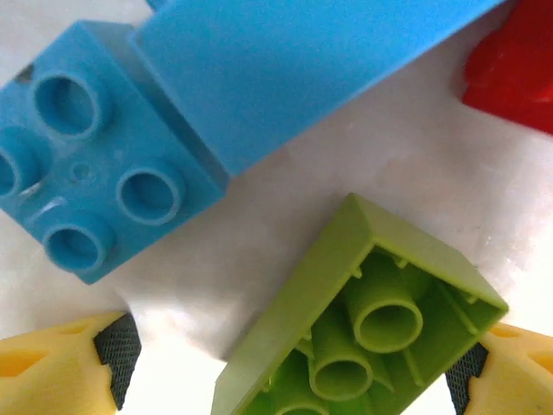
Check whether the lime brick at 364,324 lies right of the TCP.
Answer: yes
